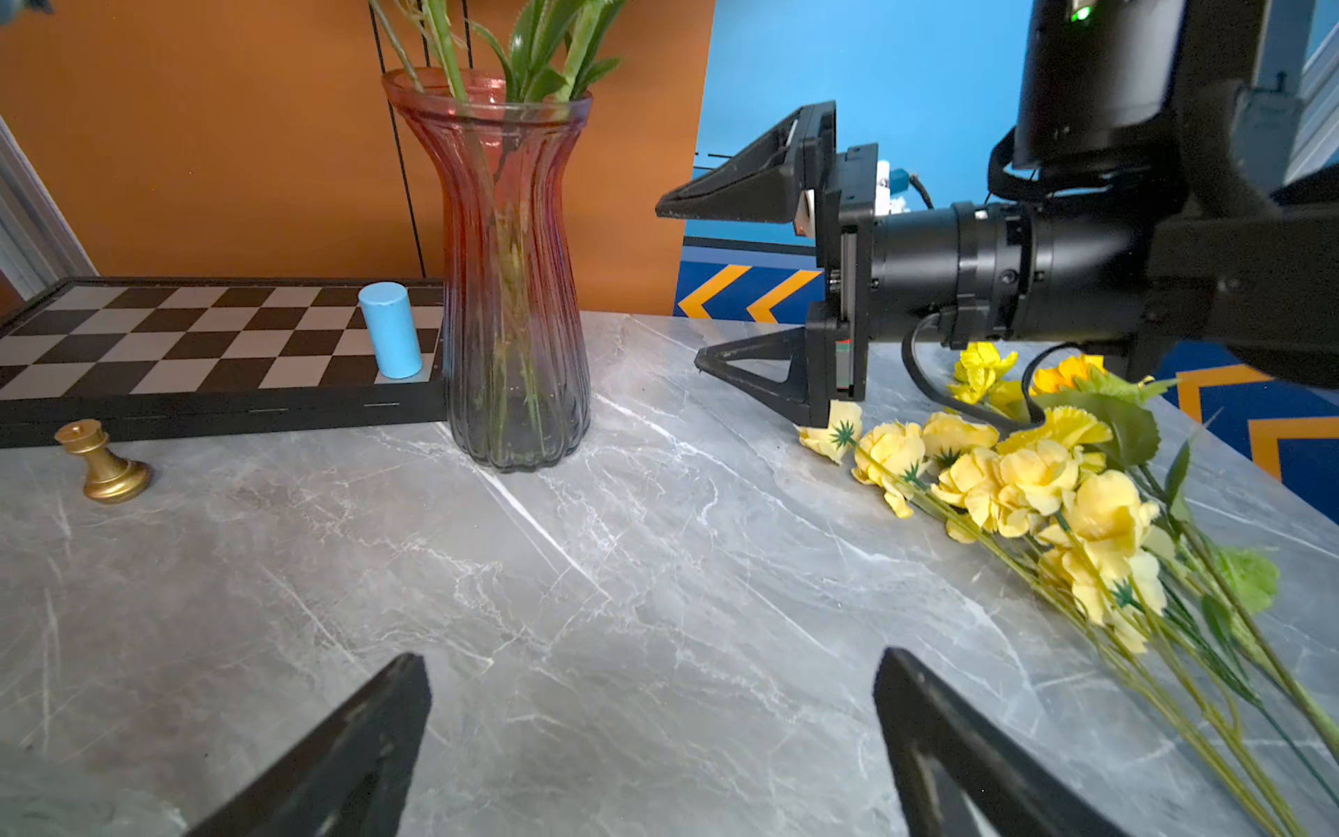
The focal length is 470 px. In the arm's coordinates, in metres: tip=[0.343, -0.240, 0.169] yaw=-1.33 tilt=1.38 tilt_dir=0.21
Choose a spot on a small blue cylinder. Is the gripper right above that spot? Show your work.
Small blue cylinder: at (388, 315)
Going straight down, the gripper lands: below the picture
Offset right in the picture: about -0.168 m
Offset up in the picture: about 0.239 m
Picture right, in the arm's axes = (cos(yaw), sin(yaw)) = (cos(-1.33), sin(-1.33)) = (0.238, -0.971)
Picture up, in the arm's axes = (-sin(yaw), cos(yaw)) = (0.971, 0.238)
Move = offset right * picture right + offset up * picture up = -0.168 * (0.238, -0.971) + 0.239 * (0.971, 0.238) = (0.192, 0.220) m
New position = tip + move = (0.343, -0.240) + (0.192, 0.220) = (0.535, -0.020) m
Distance to move = sqrt(0.192^2 + 0.220^2) = 0.292 m
Lined up (within 0.02 m)? 0.292 >= 0.02, so no
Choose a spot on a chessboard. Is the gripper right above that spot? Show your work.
Chessboard: at (169, 358)
Going straight down, the gripper lands: below the picture
Offset right in the picture: about -0.327 m
Offset up in the picture: about 0.238 m
Picture right, in the arm's axes = (cos(yaw), sin(yaw)) = (cos(-1.33), sin(-1.33)) = (0.238, -0.971)
Picture up, in the arm's axes = (-sin(yaw), cos(yaw)) = (0.971, 0.238)
Move = offset right * picture right + offset up * picture up = -0.327 * (0.238, -0.971) + 0.238 * (0.971, 0.238) = (0.153, 0.374) m
New position = tip + move = (0.343, -0.240) + (0.153, 0.374) = (0.496, 0.134) m
Distance to move = sqrt(0.153^2 + 0.374^2) = 0.404 m
Lined up (within 0.02 m)? 0.404 >= 0.02, so no
